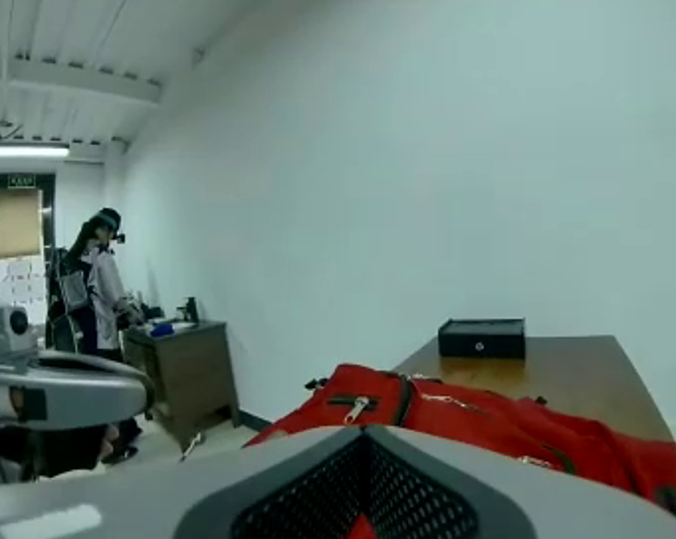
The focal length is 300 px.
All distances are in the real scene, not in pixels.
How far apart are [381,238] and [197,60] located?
7.165ft

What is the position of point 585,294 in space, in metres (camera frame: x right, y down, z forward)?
(0.737, 0.067, 0.722)

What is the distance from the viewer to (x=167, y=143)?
7.698ft

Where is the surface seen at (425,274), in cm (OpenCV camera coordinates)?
(31.3, 1.6, 104.5)

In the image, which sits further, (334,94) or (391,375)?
(334,94)

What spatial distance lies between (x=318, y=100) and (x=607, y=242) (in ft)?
4.195

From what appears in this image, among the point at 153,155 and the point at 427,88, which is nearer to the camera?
the point at 427,88

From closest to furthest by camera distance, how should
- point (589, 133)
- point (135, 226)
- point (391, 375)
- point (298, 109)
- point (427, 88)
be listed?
point (391, 375)
point (589, 133)
point (427, 88)
point (298, 109)
point (135, 226)

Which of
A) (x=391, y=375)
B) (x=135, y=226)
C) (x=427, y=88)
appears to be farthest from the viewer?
(x=135, y=226)

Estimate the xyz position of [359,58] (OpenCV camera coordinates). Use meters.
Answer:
(0.077, -0.905, 1.144)

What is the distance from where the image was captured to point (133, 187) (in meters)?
2.962

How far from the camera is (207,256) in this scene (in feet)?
6.535

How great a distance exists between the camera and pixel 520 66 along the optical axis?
2.549 ft

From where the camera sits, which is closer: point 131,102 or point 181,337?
point 181,337

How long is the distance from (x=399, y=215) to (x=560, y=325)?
67.3 centimetres

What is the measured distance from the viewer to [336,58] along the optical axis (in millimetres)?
1219

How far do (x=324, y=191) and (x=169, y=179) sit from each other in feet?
5.703

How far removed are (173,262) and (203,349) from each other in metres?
0.950

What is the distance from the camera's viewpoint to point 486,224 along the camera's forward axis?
0.901 metres

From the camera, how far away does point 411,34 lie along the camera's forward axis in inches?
39.13

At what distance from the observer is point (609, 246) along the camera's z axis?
67.3 cm

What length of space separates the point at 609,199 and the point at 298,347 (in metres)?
1.427

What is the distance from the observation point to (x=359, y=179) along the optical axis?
118.7 cm
